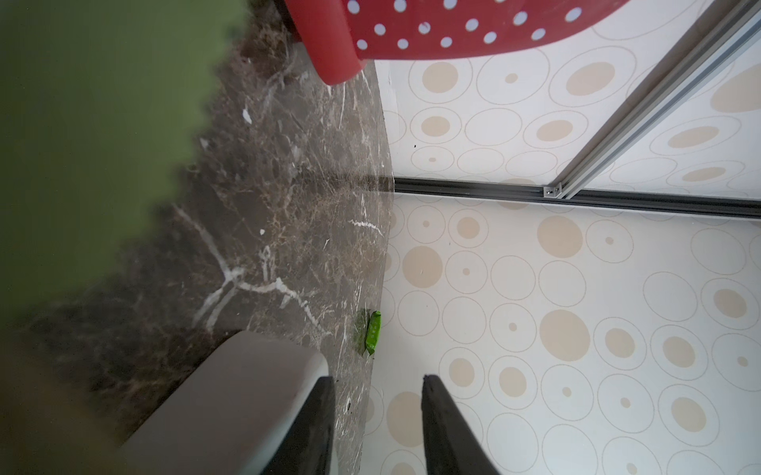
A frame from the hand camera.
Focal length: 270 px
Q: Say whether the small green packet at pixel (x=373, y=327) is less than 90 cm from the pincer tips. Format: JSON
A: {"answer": true}
